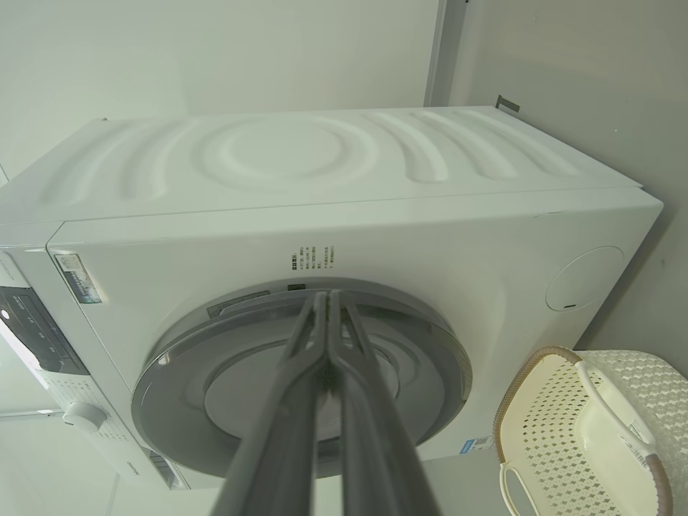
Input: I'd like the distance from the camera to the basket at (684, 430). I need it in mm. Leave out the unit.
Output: 363
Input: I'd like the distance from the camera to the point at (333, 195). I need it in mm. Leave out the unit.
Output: 404
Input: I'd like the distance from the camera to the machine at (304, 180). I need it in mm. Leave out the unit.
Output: 430
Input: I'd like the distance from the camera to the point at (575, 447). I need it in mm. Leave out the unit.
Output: 597
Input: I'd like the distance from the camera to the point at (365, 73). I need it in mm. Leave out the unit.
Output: 834
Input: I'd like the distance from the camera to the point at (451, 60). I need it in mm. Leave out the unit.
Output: 856
